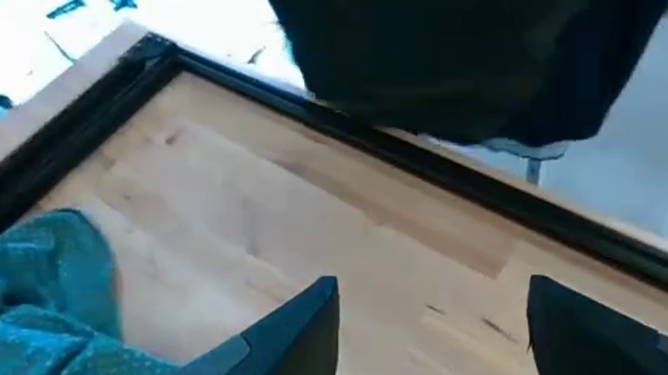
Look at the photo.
the cloth at x=31, y=326 offset from gripper (L/R) - left by 31.0 cm
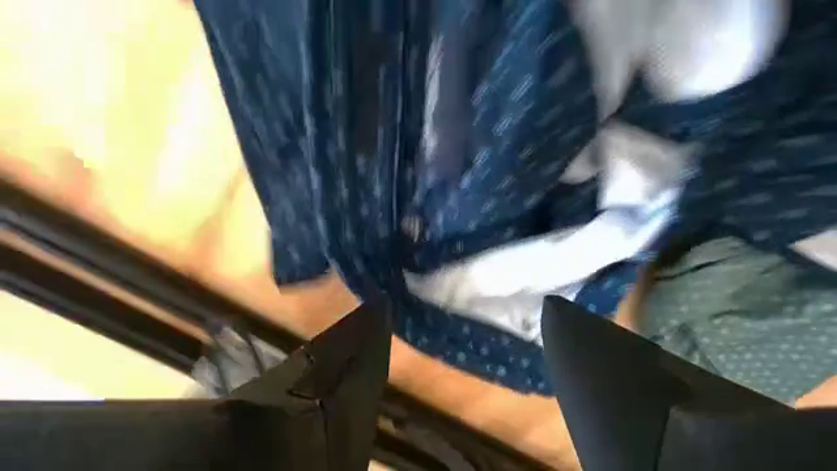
the cloth at x=739, y=309 offset from gripper (L/R) - right by 16.7 cm
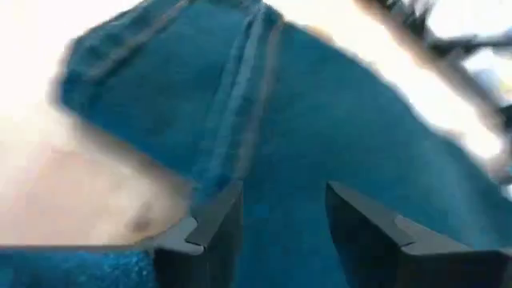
the cloth at x=237, y=99 offset from gripper (L/R) - left by 2.6 cm
